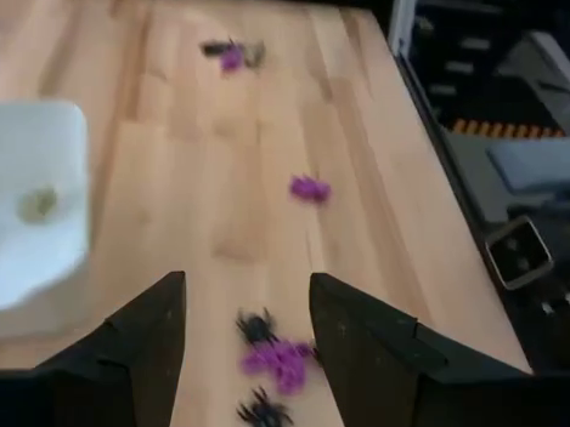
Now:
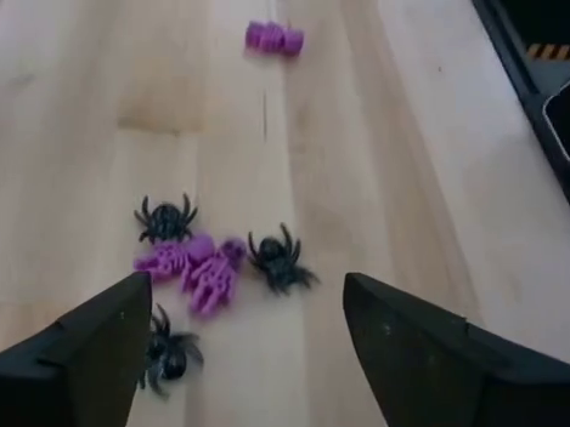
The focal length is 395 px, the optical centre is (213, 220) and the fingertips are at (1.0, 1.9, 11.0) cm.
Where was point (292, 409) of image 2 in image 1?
out of view
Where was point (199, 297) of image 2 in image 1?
[286, 381]
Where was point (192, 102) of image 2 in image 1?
[259, 237]
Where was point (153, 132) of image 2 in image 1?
[236, 261]
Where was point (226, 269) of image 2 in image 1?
[299, 362]
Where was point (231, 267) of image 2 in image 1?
[302, 360]
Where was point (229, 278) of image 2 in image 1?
[302, 368]
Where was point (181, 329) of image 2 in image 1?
[276, 402]
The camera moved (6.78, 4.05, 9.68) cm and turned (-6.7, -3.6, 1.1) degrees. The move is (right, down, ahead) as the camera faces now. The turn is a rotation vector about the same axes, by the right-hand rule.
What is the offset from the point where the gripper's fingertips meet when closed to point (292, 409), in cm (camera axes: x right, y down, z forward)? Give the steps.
In image 1: out of view, so can't triangulate
Estimated depth ≈ 14.3 cm
Right of the camera = (x - centre x) · depth / focal length = (292 - 213) · 14.3 / 395 = 2.9 cm
Down from the camera = (y - centre y) · depth / focal length = (409 - 220) · 14.3 / 395 = 6.8 cm
Offset = (right, down, depth) - fingertips = (2.9, 6.8, 14.3) - (1.0, 1.9, 11.0) = (1.9, 4.9, 3.3) cm
Would closing now pinch that exact spot? no
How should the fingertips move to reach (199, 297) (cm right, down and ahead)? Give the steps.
In image 1: (286, 381)
Lens distortion: small
With the camera's turn undone = (286, 381) rotated by (6.7, 3.6, -1.1) degrees = (311, 330)
Disparity in x = 311 - 199 = 112 px
Pixels from centre = 311 - 213 = 98 px
Depth = (focal length · move right - pixels from centre · move ahead) / disparity = (395 · 6.78 - 98 · 9.68) / 112 = (2678.1 - 948.64) / 112 = 1729.46 / 112 = 15.4 cm
Right of the camera = (x - centre x) · depth / focal length = (199 - 213) · 15.4 / 395 = -0.5 cm
Down from the camera = (y - centre y) · depth / focal length = (297 - 220) · 15.4 / 395 = 3.0 cm
Offset = (right, down, depth) - fingertips = (-0.5, 3.0, 15.4) - (1.0, 1.9, 11.0) = (-1.5, 1.1, 4.4) cm
Would closing now pinch that exact spot? no
